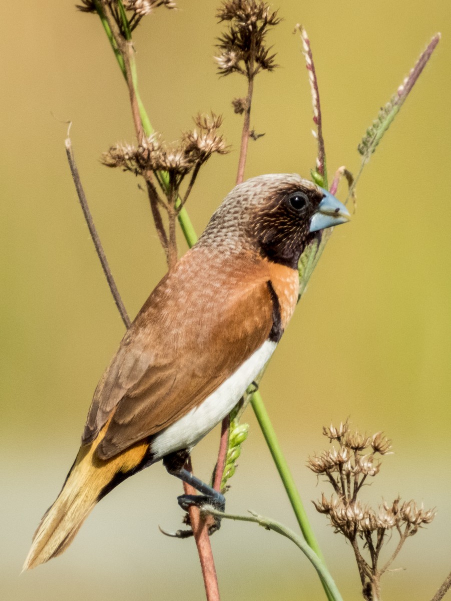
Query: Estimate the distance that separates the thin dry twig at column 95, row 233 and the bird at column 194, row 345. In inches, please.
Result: 1.3 in
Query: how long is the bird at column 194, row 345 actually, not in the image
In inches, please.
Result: 4.1 in
